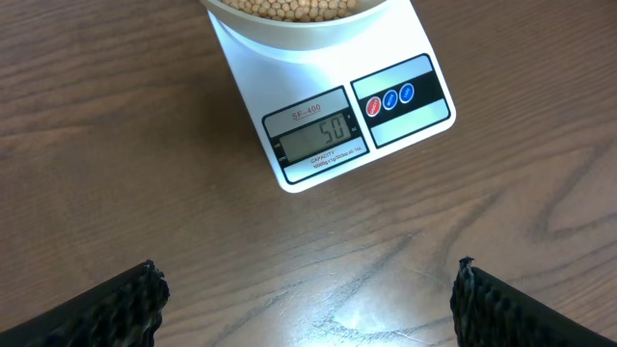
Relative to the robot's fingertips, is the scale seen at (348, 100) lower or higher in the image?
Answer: higher
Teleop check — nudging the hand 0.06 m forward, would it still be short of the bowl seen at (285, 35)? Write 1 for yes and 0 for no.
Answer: 1
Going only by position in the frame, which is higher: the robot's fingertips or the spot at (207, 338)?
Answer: the robot's fingertips
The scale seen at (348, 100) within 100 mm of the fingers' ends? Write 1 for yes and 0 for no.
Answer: 0
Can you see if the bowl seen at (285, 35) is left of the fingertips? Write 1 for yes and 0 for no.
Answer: 1
